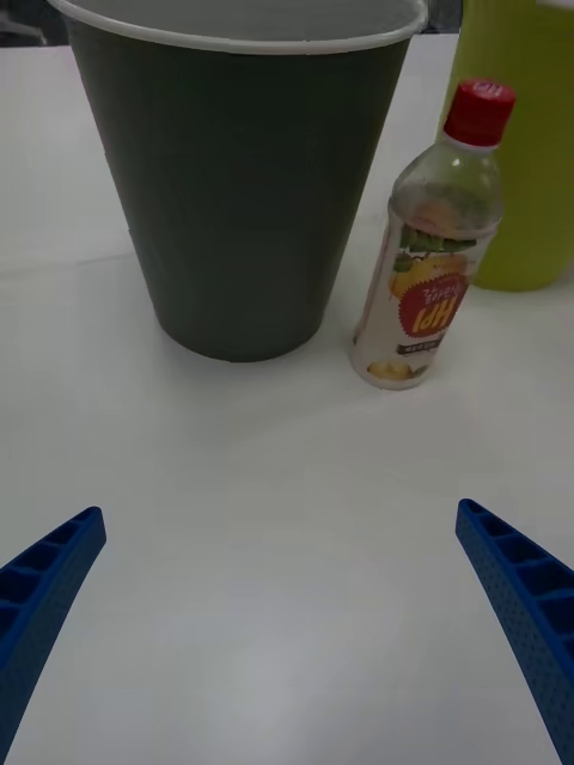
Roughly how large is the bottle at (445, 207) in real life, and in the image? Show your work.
Real size ≈ 21.2 cm
Edges: (390, 387), (484, 81)
Size in the image = √((484 - 390)² + (387 - 81)²) = 320 px
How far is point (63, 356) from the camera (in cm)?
38.8
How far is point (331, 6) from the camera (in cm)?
32.5
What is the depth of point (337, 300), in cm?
45.2
